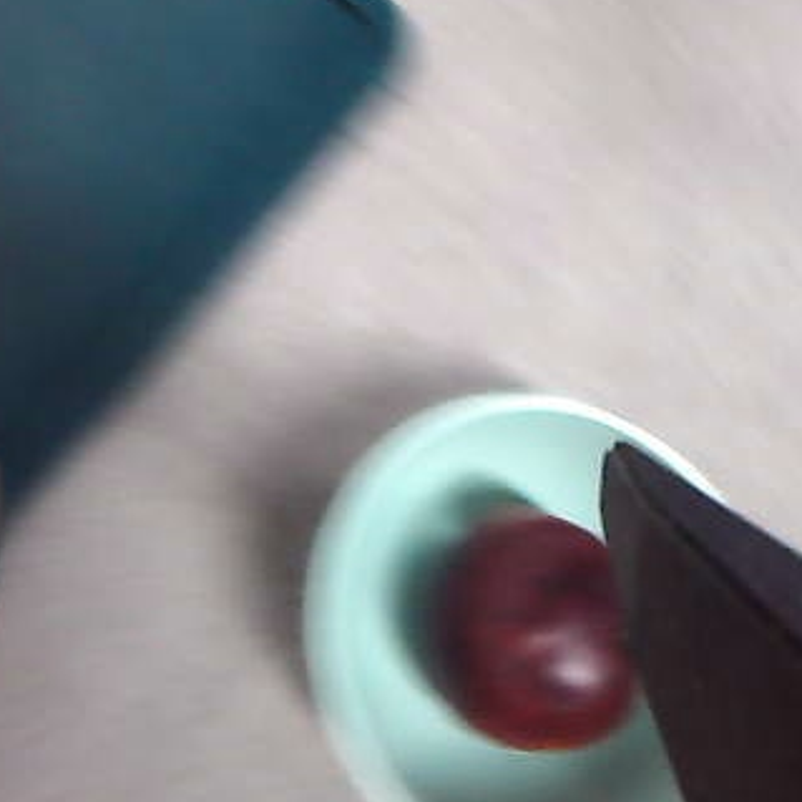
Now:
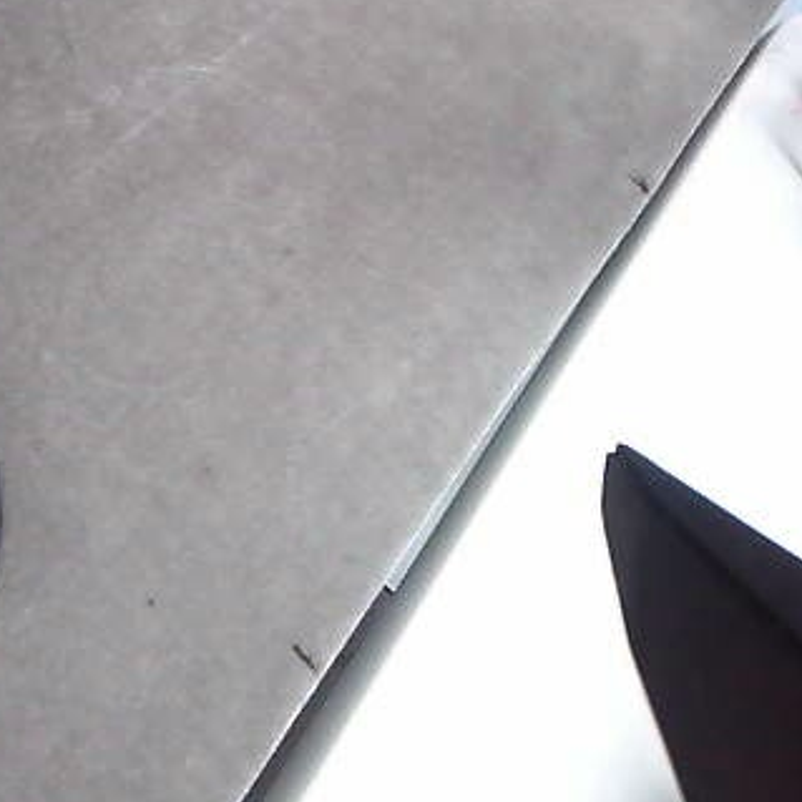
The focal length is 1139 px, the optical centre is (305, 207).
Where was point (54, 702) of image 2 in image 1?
out of view
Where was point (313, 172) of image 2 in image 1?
hidden
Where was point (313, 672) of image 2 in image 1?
out of view
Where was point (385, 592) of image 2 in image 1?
out of view
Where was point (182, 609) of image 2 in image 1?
out of view
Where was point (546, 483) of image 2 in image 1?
out of view
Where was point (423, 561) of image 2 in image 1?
out of view
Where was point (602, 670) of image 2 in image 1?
out of view
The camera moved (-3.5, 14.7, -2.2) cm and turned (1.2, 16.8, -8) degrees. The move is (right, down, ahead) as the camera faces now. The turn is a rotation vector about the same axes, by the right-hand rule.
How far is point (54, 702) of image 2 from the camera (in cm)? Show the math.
Match in image 1: out of view, so can't triangulate
Depth by eye ≈ 28.3 cm
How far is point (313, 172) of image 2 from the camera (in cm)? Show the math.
Match in image 1: hidden, so can't triangulate
Depth by eye ≈ 37.3 cm
